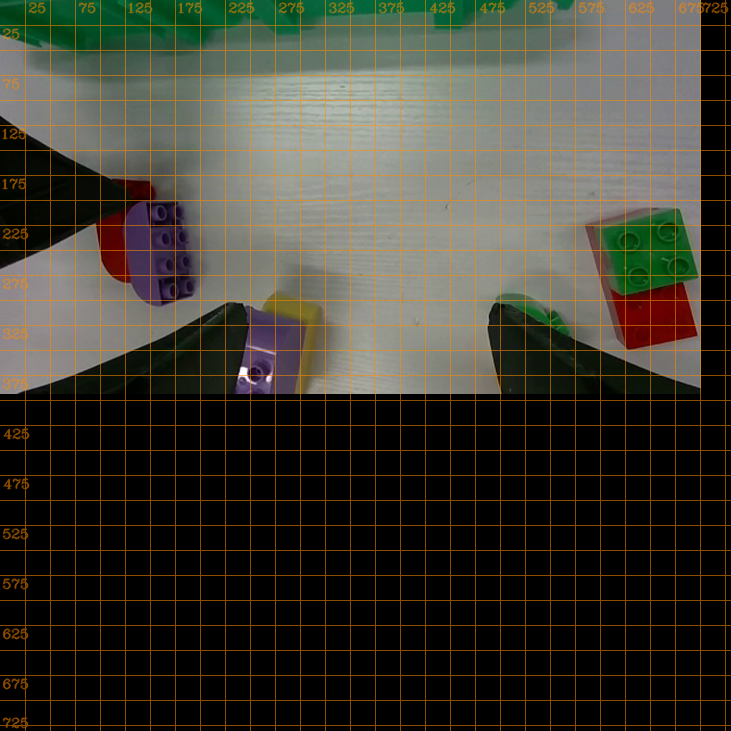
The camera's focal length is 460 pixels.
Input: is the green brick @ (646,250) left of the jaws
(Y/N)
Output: N.
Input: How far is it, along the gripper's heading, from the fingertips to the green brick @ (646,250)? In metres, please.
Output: Around 0.047 meters forward.
